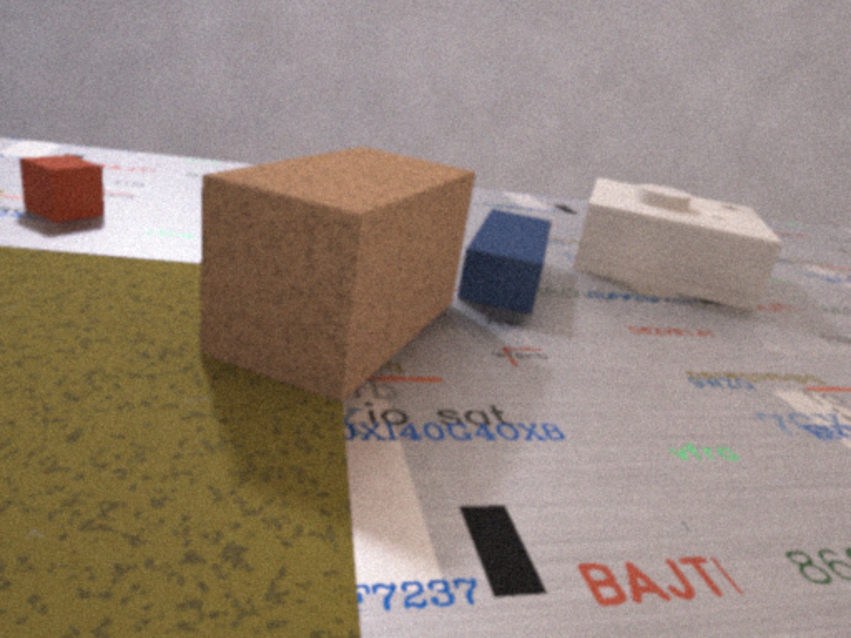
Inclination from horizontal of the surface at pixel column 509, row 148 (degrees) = 90
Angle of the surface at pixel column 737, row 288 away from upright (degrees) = 0
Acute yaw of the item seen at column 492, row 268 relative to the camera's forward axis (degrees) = 9
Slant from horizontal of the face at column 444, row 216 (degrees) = 90
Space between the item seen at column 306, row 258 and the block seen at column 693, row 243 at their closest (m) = 0.12
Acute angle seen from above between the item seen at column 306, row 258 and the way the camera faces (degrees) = 18
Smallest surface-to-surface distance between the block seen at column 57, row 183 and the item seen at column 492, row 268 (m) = 0.20
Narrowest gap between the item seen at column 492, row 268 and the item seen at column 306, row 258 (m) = 0.01
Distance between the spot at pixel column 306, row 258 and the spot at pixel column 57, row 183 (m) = 0.21
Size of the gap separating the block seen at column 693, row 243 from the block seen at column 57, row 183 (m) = 0.28
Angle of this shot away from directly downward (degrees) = 67
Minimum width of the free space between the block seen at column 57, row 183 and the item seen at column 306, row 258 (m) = 0.15
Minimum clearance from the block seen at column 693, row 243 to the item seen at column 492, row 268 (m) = 0.02
